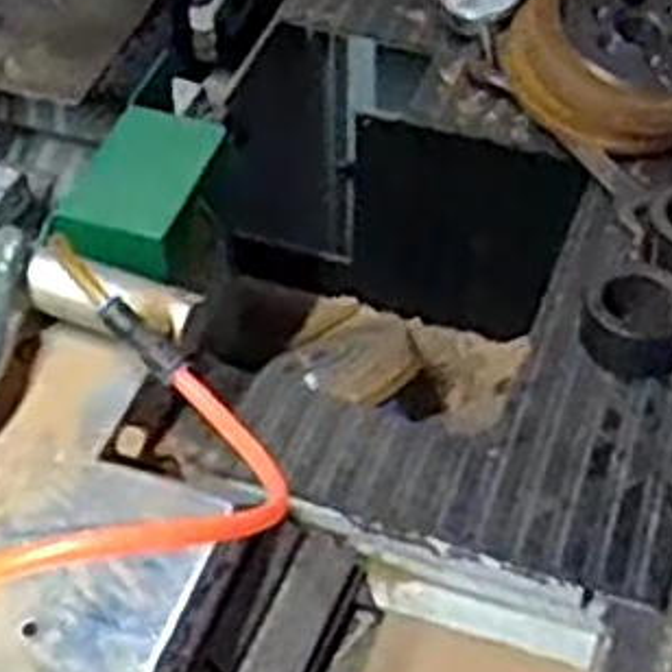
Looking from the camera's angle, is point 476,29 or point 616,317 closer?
point 616,317

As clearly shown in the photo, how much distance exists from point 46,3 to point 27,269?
259mm

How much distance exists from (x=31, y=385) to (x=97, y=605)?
0.12m

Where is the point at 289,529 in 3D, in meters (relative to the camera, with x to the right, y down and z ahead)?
(-0.023, 0.093, 0.666)

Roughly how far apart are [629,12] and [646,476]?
0.31 m

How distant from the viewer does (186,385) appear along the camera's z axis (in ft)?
1.98

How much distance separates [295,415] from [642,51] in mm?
318

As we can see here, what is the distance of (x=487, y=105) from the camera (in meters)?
0.86

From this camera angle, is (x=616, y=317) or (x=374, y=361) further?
(x=374, y=361)

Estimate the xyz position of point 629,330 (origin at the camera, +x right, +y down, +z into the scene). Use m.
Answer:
(0.152, -0.003, 0.705)

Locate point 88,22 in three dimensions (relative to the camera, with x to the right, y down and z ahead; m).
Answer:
(-0.151, -0.191, 0.821)

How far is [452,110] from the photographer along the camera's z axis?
34.23 inches

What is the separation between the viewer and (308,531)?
26.24 inches

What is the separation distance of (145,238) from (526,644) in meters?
0.28

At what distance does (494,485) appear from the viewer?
0.67m

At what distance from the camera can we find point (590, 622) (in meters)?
0.64

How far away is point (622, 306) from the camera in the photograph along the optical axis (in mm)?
715

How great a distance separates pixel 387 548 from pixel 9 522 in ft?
0.58

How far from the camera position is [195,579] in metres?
0.58

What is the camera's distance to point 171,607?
1.874 ft
